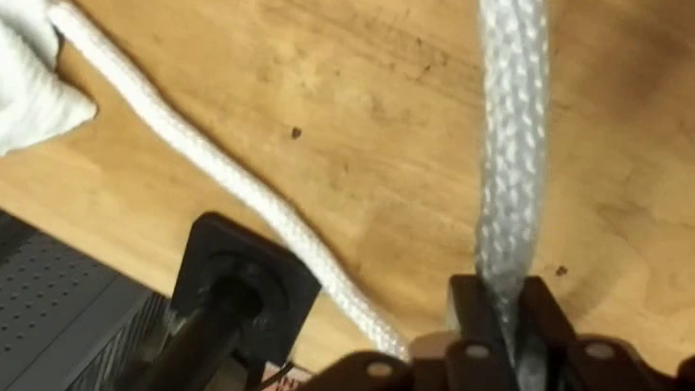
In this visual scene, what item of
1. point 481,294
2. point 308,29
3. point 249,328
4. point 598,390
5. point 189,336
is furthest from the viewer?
point 249,328

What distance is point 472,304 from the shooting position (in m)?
0.149

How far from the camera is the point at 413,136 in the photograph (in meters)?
0.307

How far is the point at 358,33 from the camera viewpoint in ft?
0.955

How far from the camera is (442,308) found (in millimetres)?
354

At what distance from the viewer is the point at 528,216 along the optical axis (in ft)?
0.497

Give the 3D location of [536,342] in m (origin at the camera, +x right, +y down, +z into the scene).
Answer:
(0.040, 0.031, 0.143)

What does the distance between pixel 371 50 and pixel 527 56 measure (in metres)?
0.155

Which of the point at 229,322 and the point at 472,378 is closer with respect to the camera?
the point at 472,378

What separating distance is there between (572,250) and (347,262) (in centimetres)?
11.3

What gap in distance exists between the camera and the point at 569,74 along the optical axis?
0.882ft

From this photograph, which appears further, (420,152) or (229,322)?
(229,322)

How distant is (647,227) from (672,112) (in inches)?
2.11

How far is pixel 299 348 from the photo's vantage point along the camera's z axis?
408 mm

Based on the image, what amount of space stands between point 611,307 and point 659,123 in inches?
3.76

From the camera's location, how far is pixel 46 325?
1086 millimetres

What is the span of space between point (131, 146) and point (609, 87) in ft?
0.781

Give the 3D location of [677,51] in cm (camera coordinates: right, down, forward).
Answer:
(12.0, -5.2, 25.1)

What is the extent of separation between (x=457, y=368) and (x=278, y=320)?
0.272 meters

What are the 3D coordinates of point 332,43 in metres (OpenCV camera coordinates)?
(-0.006, -0.064, 0.297)

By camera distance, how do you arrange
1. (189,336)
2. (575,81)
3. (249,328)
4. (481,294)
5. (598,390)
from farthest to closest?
(249,328) > (189,336) > (575,81) > (481,294) > (598,390)

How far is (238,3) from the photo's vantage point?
30.4cm

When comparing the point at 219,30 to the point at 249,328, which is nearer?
the point at 219,30
